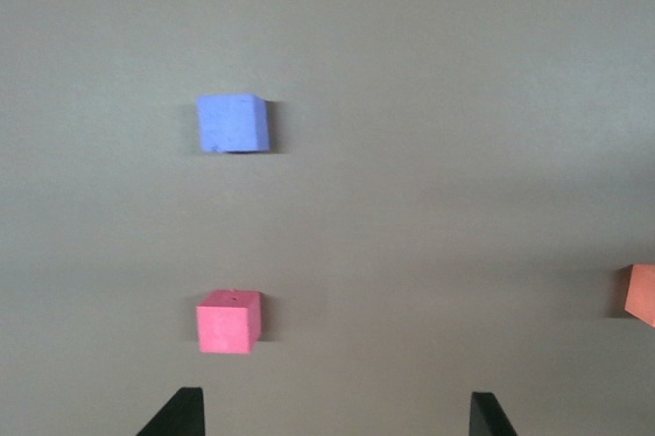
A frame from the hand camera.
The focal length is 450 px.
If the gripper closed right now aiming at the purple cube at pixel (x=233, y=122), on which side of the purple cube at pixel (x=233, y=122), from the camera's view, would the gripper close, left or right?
Right.
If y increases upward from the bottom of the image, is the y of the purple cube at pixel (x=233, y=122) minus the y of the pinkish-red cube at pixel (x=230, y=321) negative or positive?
Positive.
